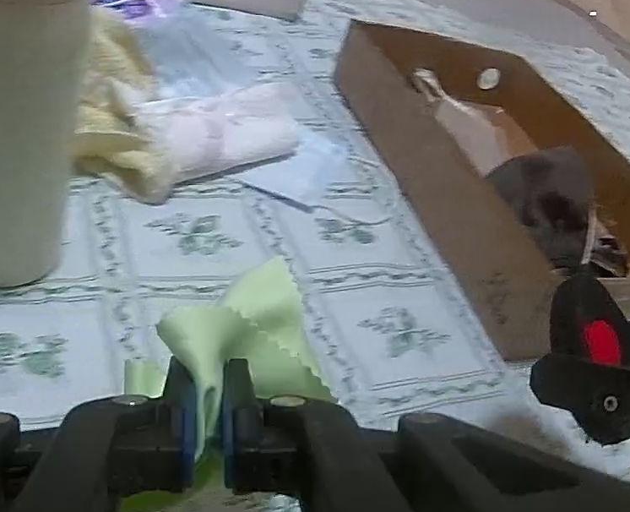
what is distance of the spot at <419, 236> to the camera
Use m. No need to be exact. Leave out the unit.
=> 0.43
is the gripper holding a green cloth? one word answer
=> Yes
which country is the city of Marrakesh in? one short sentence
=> Marrakesh is in Morocco.
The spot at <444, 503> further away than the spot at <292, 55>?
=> No.
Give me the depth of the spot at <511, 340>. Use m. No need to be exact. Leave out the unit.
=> 0.35
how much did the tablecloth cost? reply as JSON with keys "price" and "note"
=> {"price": null, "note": "can't tell the price from a photo"}
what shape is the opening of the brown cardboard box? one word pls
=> Rectangular
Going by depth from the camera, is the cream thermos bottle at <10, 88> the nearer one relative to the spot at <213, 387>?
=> No.
